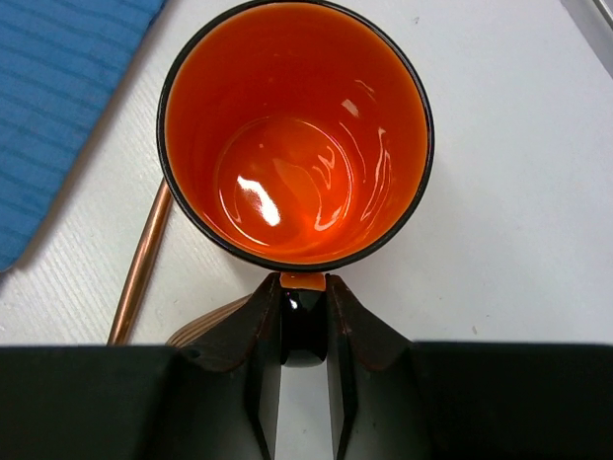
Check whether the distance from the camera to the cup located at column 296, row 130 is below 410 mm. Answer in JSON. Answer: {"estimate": true}
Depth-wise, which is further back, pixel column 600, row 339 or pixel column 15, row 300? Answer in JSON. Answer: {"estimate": "pixel column 600, row 339"}
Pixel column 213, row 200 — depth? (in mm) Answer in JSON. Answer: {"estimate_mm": 170}
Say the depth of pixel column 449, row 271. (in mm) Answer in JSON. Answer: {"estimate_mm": 211}
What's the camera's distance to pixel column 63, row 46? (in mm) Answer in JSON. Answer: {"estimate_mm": 191}
